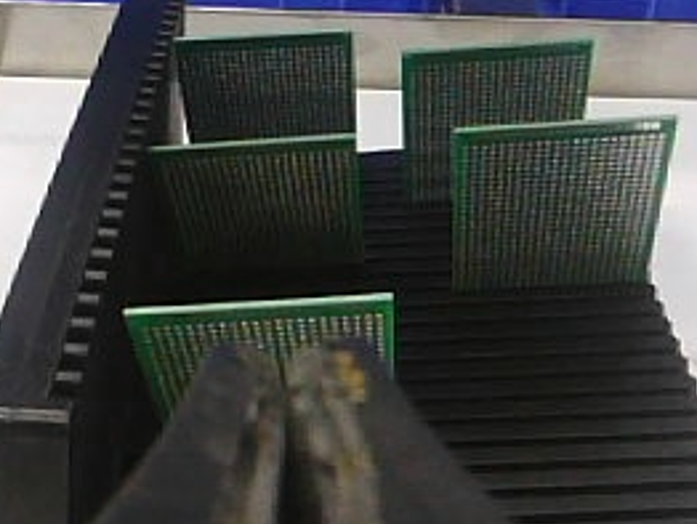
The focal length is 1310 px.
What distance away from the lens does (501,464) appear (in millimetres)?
343

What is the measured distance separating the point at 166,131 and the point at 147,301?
7.5cm

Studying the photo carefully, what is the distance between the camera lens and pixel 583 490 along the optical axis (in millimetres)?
338

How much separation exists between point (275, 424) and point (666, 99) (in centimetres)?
54.5

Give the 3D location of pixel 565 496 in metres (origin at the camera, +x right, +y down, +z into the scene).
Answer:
(0.053, 0.057, 0.336)

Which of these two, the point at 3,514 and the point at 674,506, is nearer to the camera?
the point at 3,514

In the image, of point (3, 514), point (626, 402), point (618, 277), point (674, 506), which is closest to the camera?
point (3, 514)

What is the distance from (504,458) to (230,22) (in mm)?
303

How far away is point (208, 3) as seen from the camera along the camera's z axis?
59.1 centimetres

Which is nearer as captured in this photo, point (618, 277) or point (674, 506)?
point (674, 506)

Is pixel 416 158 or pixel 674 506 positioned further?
pixel 416 158

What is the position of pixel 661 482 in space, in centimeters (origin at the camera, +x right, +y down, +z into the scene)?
(7.7, 5.4, 33.9)

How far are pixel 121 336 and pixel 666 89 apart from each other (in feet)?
1.25

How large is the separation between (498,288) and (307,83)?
0.303ft

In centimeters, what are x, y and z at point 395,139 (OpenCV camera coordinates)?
(2.0, -5.3, 56.8)

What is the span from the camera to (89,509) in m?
0.27

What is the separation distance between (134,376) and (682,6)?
0.38 meters

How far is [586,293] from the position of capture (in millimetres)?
412

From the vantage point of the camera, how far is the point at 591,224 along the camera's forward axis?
1.288 ft

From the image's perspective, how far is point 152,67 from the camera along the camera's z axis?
396 mm

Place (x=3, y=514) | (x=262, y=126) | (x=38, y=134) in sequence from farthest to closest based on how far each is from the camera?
1. (x=38, y=134)
2. (x=262, y=126)
3. (x=3, y=514)

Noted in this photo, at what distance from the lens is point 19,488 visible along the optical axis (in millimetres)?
258

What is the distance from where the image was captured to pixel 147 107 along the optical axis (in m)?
0.37
